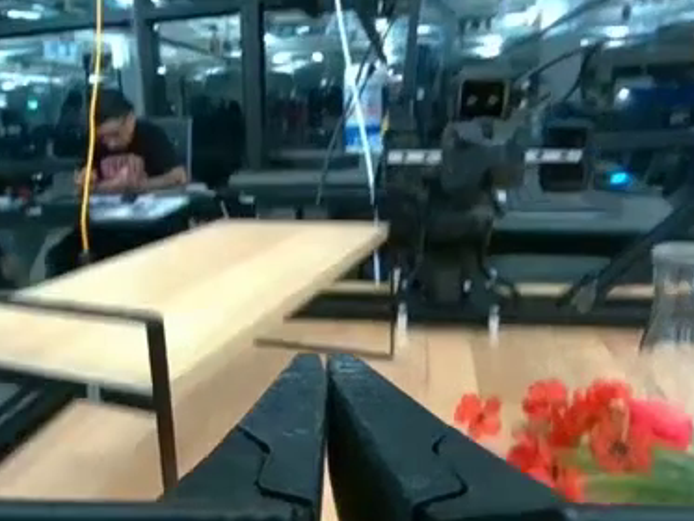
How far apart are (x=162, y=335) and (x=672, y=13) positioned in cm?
388.5

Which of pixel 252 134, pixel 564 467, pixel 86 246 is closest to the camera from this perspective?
pixel 564 467

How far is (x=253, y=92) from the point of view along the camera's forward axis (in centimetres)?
119.4

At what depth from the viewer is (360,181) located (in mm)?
1114

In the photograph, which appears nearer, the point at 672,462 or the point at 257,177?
the point at 672,462

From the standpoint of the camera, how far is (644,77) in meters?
3.540

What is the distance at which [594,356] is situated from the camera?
67.8 centimetres

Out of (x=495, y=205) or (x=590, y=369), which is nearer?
(x=590, y=369)

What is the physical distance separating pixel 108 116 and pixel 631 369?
8.177 feet

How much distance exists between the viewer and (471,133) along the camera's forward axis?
0.571m

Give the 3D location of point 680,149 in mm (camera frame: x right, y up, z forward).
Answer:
(1804, 605, 3606)

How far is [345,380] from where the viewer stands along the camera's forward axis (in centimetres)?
9.1

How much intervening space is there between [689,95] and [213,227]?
359.7cm

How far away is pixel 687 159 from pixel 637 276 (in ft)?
10.688

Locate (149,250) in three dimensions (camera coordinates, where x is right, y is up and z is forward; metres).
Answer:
(-0.182, 0.010, 0.536)

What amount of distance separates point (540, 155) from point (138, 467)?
450 millimetres

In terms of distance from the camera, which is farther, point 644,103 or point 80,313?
point 644,103

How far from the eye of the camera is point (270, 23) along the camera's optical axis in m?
1.205

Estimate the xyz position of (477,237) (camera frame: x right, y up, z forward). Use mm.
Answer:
(149, 27, 738)

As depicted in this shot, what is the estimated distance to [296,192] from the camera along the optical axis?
114.3cm

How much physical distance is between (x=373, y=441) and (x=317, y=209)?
1054 mm

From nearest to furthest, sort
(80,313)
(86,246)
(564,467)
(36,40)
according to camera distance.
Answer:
(80,313) < (564,467) < (86,246) < (36,40)

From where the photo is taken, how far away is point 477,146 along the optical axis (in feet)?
1.817
